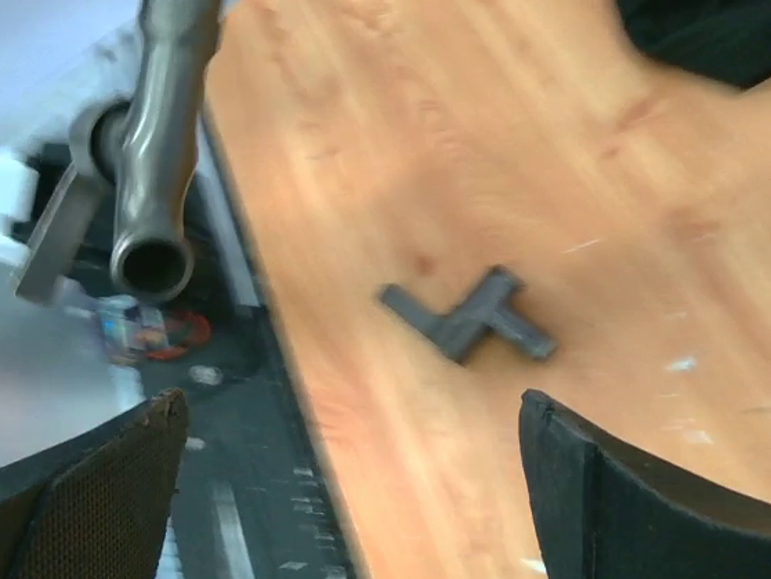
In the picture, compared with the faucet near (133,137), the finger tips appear lower.
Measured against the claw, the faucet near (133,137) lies left.
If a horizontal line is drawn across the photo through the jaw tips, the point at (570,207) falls above it.
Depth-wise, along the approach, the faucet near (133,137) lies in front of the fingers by 0.06 m.
